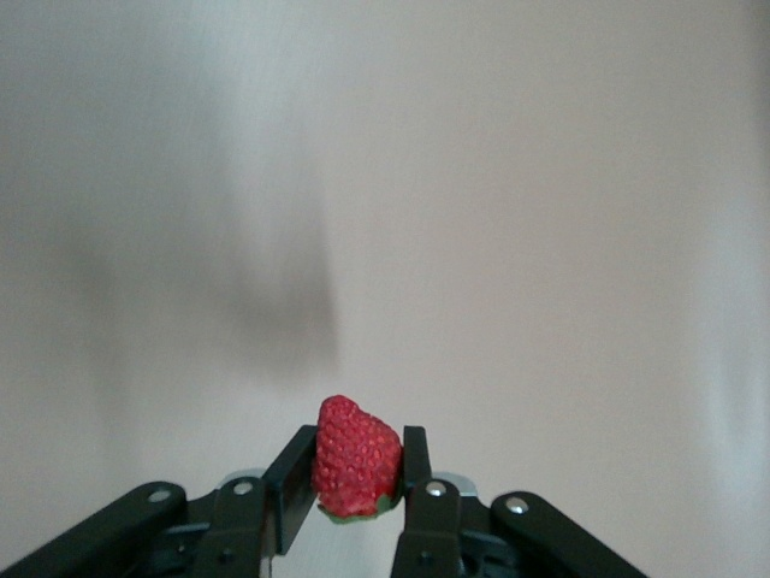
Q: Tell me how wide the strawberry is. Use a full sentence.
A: Measured across, the strawberry comes to 25 mm.
